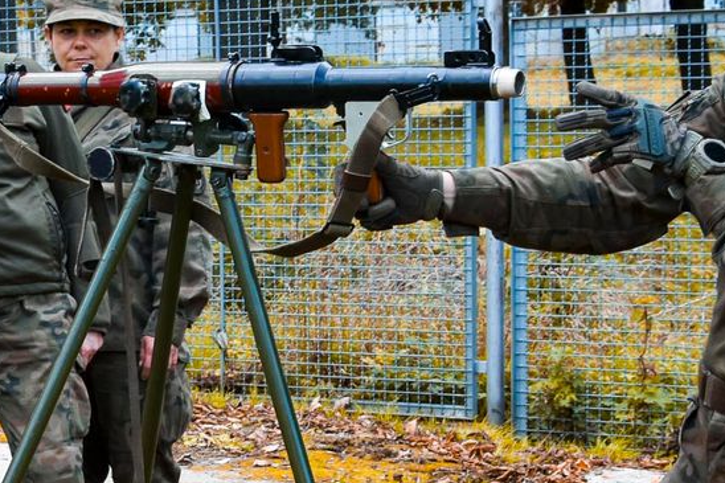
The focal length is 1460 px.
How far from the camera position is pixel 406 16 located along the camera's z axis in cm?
826

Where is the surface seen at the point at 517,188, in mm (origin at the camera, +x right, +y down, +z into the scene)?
(359, -122, 3432)

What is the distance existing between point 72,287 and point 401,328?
3677 mm

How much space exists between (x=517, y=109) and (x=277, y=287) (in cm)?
191

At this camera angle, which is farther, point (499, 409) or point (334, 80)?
point (499, 409)

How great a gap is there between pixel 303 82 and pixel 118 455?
8.29 feet

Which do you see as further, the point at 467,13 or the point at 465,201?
the point at 467,13

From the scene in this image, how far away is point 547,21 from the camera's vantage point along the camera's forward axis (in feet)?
26.3

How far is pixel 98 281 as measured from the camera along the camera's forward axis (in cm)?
311

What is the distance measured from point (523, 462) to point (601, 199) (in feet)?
14.8

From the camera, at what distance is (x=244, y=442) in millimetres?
8145

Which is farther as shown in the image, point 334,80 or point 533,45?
point 533,45

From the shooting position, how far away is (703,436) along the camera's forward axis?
333 cm

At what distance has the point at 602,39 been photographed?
7938 mm

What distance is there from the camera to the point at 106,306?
5012mm

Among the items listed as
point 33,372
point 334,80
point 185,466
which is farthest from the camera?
point 185,466

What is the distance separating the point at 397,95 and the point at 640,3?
89.9 feet

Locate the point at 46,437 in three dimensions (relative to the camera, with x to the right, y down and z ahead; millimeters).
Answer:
(-1024, 636, 4671)

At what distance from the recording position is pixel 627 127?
300 centimetres

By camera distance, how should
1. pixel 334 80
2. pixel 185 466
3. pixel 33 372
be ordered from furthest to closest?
pixel 185 466, pixel 33 372, pixel 334 80

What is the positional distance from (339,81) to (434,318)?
18.5 feet

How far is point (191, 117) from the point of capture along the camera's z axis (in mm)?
3100

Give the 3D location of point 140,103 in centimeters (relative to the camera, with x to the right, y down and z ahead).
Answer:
(-47, -29, 308)
